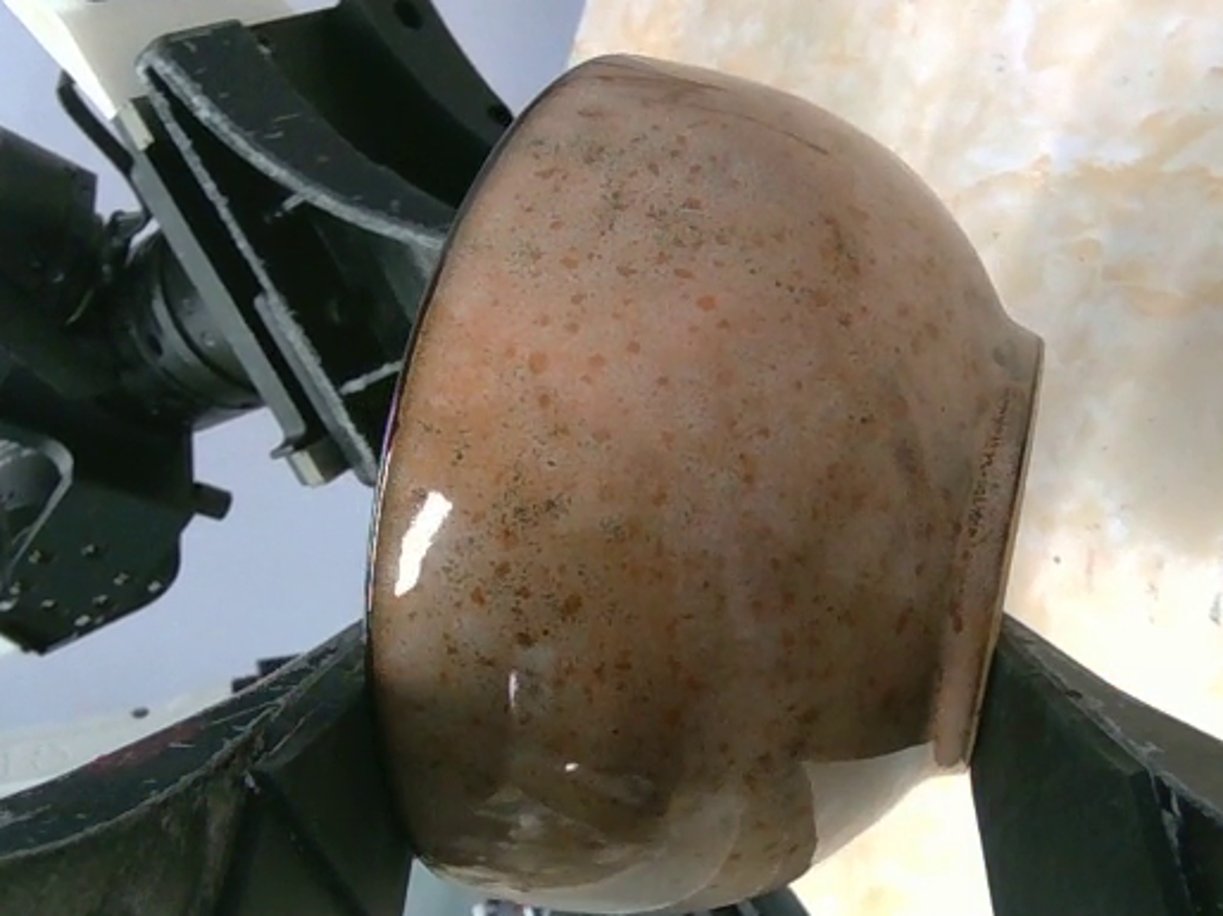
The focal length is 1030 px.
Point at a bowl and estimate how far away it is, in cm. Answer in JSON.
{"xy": [717, 405], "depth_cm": 10.5}
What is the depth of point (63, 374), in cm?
27.4
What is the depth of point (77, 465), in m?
0.289
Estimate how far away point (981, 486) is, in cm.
11.8
